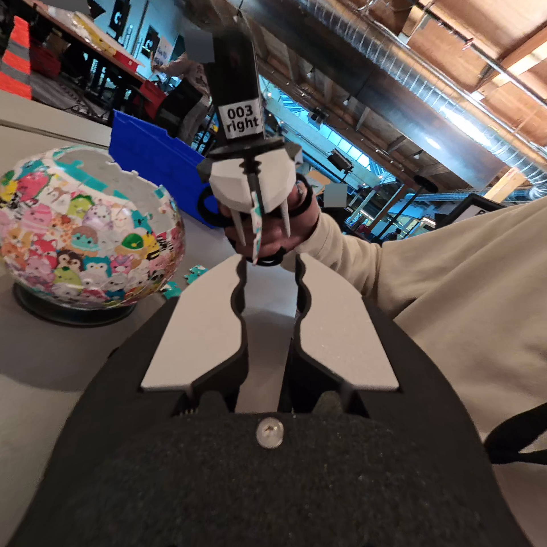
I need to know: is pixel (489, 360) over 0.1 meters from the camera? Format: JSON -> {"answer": true}
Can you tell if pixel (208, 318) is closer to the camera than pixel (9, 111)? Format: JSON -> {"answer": true}
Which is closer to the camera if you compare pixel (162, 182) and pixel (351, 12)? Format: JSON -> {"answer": "pixel (162, 182)"}
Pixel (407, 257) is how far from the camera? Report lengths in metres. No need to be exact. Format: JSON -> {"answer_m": 0.39}
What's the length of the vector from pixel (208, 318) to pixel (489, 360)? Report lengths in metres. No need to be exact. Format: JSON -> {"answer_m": 0.28}
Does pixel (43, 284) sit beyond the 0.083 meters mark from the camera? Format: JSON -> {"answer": true}
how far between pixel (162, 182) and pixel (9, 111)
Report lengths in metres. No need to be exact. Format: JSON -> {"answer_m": 0.27}
